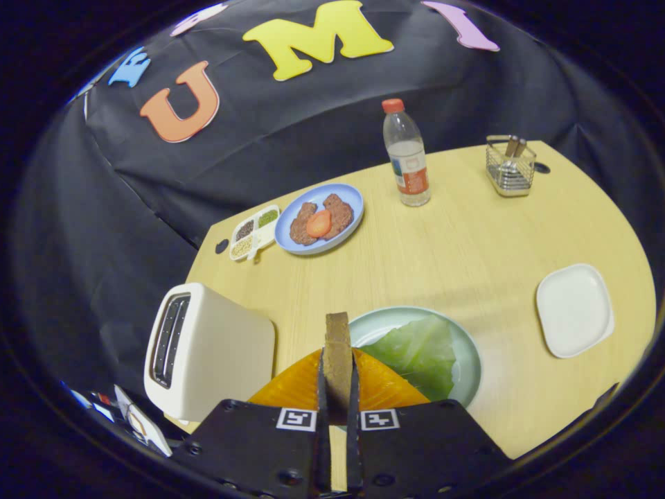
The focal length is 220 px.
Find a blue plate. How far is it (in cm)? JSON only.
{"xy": [349, 195], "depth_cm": 48.1}
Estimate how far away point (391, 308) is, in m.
0.274
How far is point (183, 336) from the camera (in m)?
0.177
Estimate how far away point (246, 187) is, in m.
0.704
